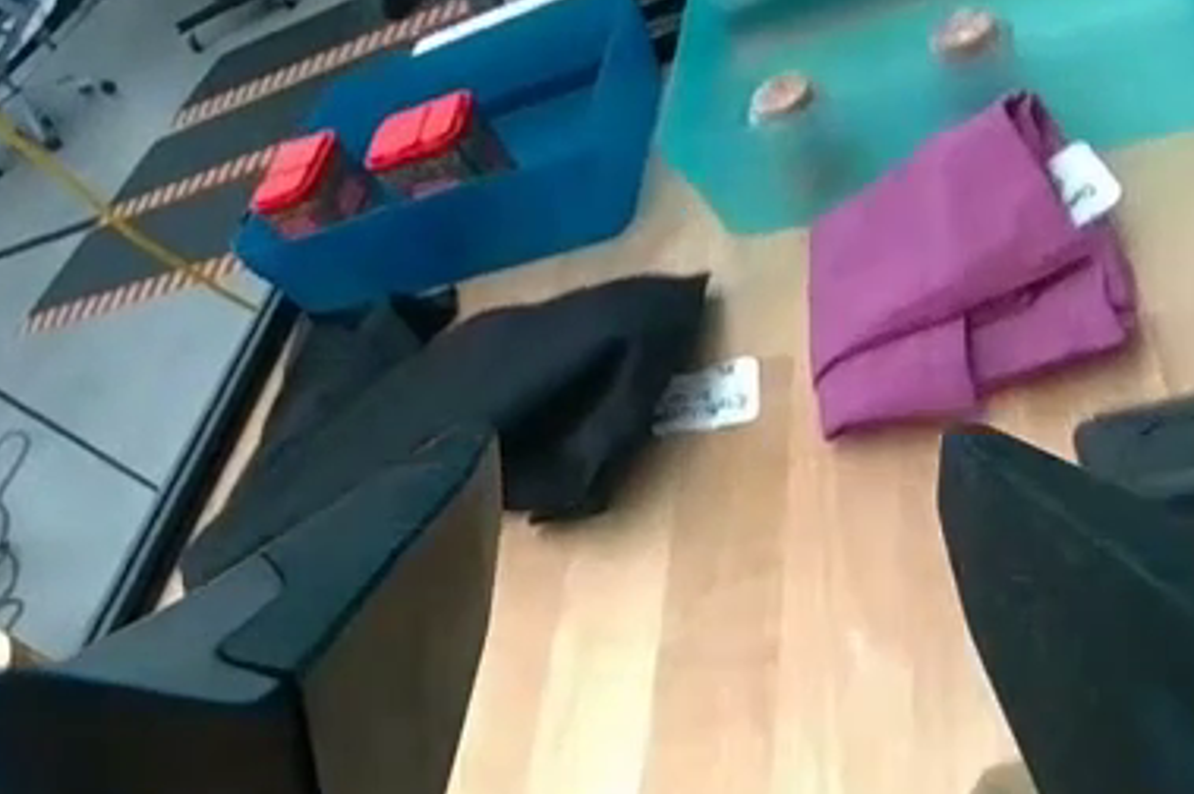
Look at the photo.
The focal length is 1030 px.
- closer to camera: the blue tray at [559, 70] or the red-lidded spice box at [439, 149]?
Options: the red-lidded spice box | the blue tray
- the red-lidded spice box
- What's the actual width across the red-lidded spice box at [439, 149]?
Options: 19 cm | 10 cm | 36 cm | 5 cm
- 5 cm
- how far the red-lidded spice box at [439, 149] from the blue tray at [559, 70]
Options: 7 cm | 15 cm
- 15 cm
